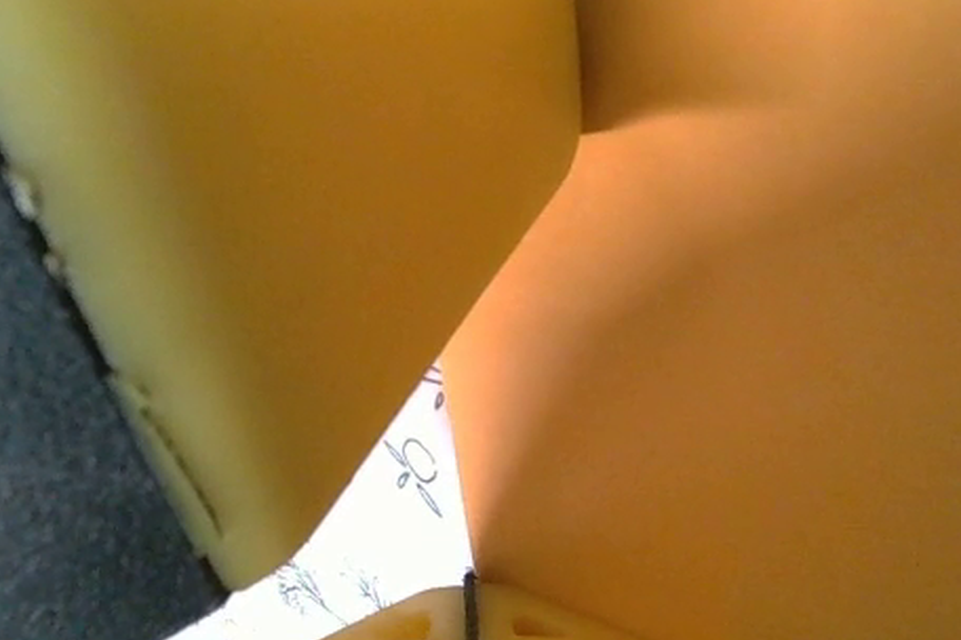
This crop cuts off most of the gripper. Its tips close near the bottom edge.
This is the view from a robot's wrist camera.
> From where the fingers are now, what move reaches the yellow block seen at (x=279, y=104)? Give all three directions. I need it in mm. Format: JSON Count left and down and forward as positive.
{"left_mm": 9, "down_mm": -65, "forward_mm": -33}
